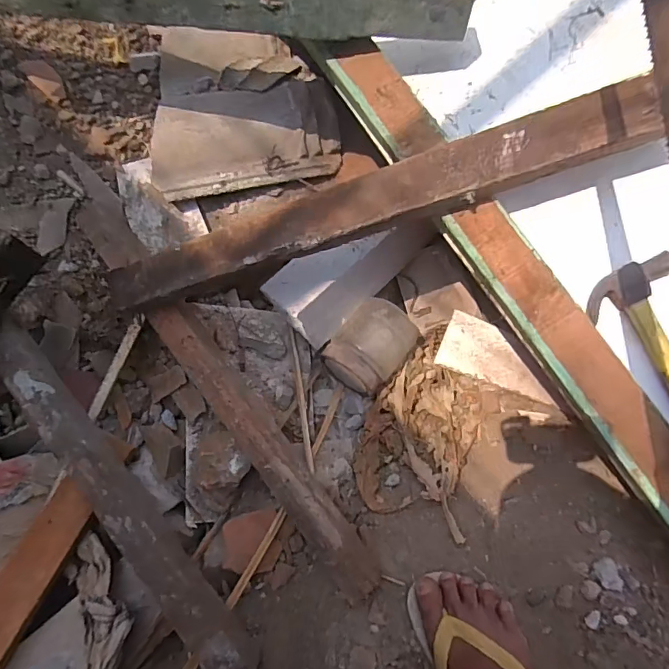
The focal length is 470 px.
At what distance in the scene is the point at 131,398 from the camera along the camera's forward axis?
68.6cm

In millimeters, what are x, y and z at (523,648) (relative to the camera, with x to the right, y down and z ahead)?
(193, 321, 475)

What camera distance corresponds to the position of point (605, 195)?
528mm

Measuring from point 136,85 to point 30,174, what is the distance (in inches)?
7.97

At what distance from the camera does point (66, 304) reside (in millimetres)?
662

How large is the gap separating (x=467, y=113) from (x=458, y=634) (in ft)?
1.90

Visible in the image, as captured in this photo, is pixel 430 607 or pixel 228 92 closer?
pixel 430 607

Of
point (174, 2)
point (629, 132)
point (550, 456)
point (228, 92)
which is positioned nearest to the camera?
point (629, 132)

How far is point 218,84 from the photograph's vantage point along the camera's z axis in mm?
697

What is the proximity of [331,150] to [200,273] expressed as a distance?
31.9cm

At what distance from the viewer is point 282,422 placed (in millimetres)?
675

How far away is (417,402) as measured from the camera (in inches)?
26.45

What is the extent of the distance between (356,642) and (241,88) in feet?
2.44

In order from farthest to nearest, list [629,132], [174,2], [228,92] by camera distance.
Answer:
[228,92]
[174,2]
[629,132]

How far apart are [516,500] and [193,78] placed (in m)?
0.73

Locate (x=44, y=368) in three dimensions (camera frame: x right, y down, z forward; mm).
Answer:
(-350, 41, 559)

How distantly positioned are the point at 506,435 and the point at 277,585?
1.167 feet

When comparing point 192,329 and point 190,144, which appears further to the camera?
point 190,144

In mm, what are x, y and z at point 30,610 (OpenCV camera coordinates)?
(-360, 326, 541)

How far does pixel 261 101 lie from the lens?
68.4 cm

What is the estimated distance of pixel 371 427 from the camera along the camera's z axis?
2.195ft

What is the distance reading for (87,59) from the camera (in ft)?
2.29

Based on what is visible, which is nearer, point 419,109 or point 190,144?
point 419,109
